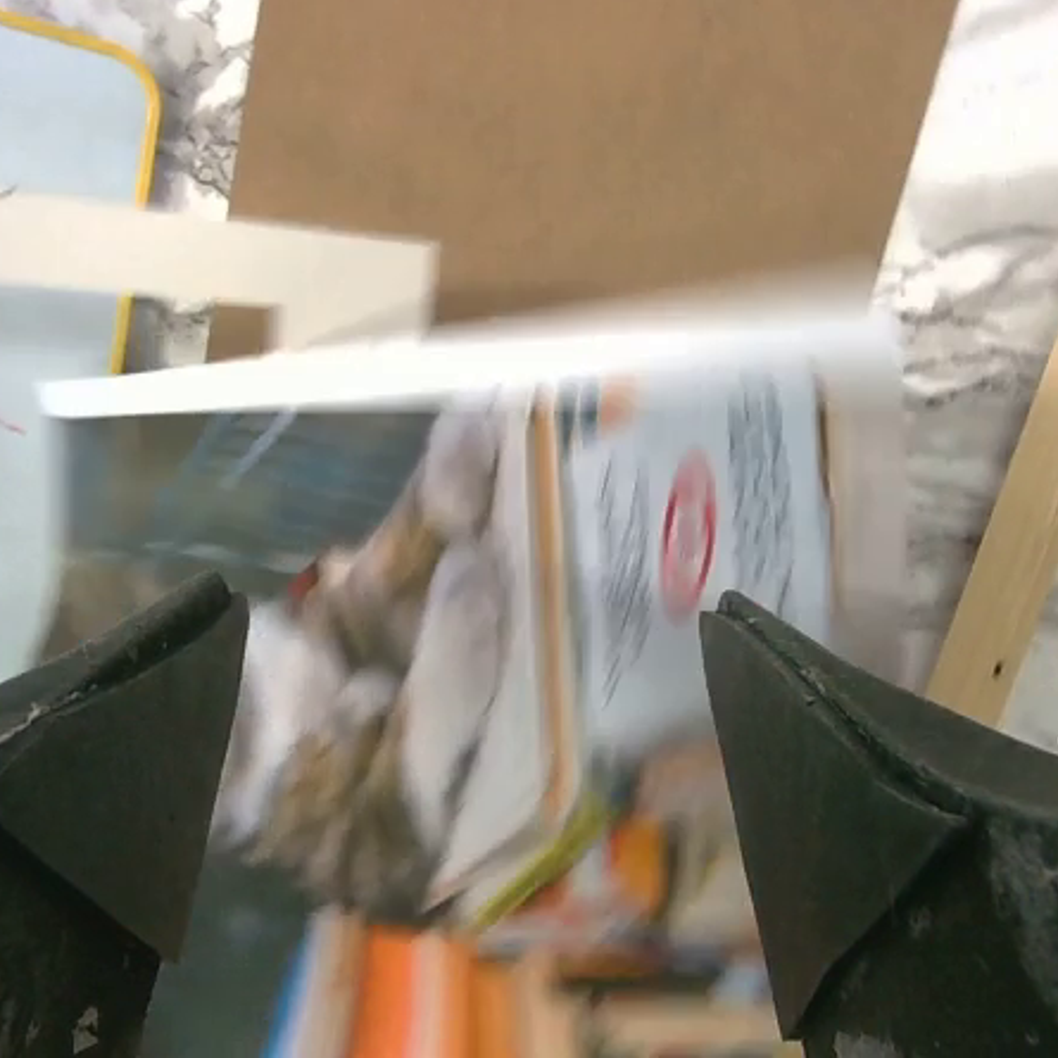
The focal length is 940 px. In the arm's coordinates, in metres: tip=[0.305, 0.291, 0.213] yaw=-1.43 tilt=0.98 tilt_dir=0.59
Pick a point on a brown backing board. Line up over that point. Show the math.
Brown backing board: at (621, 105)
Where the gripper would land: (658, 571)
Offset right in the picture: about -0.065 m
Offset up in the picture: about 0.156 m
Picture right, in the arm's axes = (cos(yaw), sin(yaw)) = (cos(-1.43), sin(-1.43)) = (0.140, -0.990)
Picture up, in the arm's axes = (-sin(yaw), cos(yaw)) = (0.990, 0.140)
Move = offset right * picture right + offset up * picture up = -0.065 * (0.140, -0.990) + 0.156 * (0.990, 0.140) = (0.145, 0.086) m
Target = tip + move = (0.305, 0.291) + (0.145, 0.086) = (0.450, 0.377) m
Distance to move = sqrt(0.145^2 + 0.086^2) = 0.169 m
Lined up before moving (within 0.02 m)? 0.169 >= 0.02, so no
